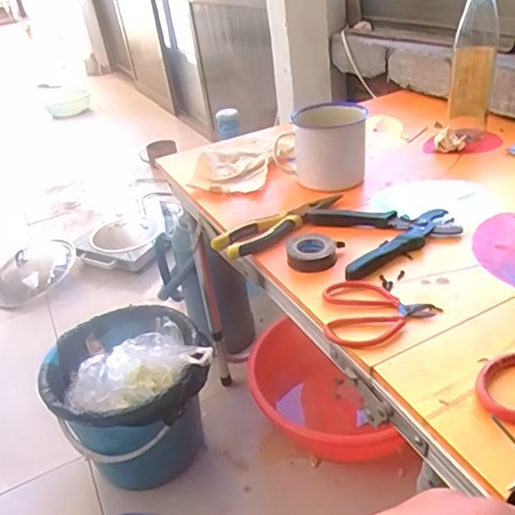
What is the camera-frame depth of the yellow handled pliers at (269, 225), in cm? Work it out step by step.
Opposite edges: (214, 250), (342, 195)
Real size across the view ≈ 17.2 cm
Size in pixels = √((342 − 214)² + (250 − 195)²) = 139 px
Focal length ≈ 510 px
Distance from the camera = focal length × real size / size in pixels = 510 × 17.2 / 139 = 63.1 cm
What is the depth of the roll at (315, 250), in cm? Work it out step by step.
Opposite edges: (285, 247), (345, 247)
Real size across the view ≈ 6.6 cm
Size in pixels = 345 − 285 = 60 px
Distance from the camera = focal length × real size / size in pixels = 510 × 6.6 / 60 = 56.1 cm
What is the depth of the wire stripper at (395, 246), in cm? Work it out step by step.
Opposite edges: (313, 224), (460, 225)
Real size across the view ≈ 16.9 cm
Size in pixels = √((460 − 313)² + (225 − 224)²) = 147 px
Distance from the camera = focal length × real size / size in pixels = 510 × 16.9 / 147 = 58.6 cm
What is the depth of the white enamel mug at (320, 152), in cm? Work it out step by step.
Opposite edges: (273, 147), (365, 147)
Real size across the view ≈ 12.9 cm
Size in pixels = 365 − 273 = 92 px
Distance from the camera = focal length × real size / size in pixels = 510 × 12.9 / 92 = 71.5 cm
